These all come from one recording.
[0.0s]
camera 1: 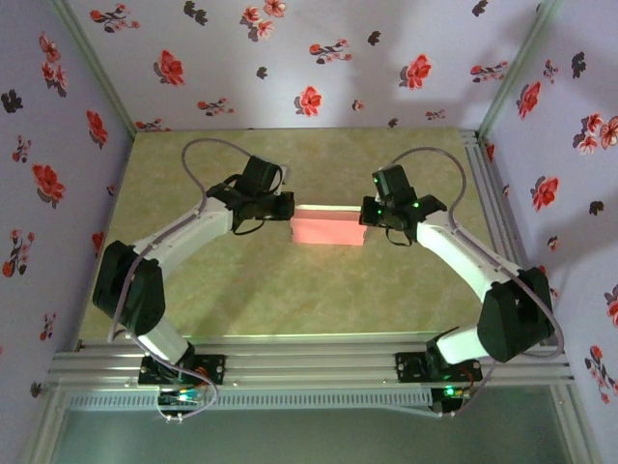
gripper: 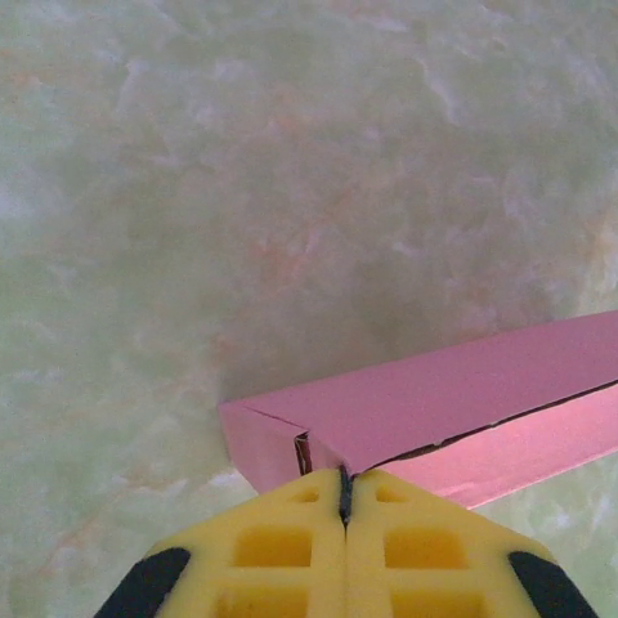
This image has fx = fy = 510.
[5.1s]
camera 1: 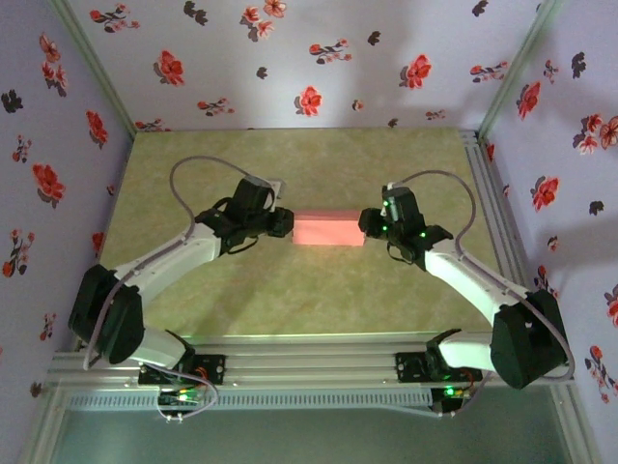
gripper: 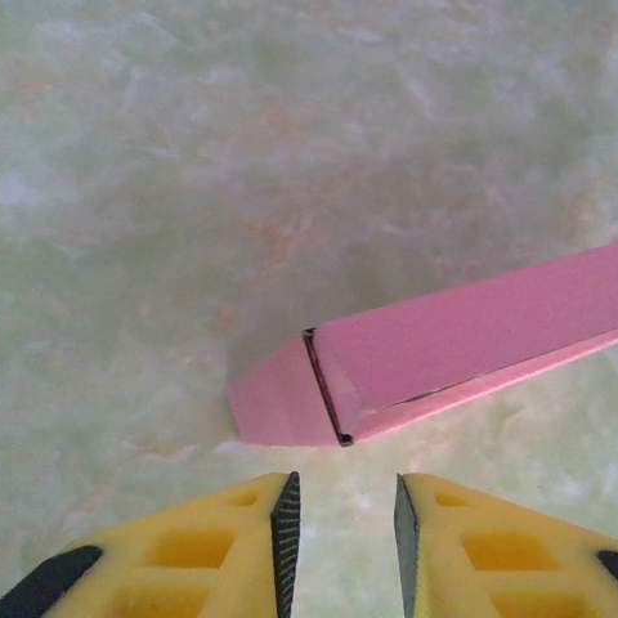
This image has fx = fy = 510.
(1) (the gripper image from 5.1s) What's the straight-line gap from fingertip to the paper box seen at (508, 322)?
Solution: 6.3 centimetres
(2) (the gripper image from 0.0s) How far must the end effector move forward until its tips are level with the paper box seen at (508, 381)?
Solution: 5.9 centimetres
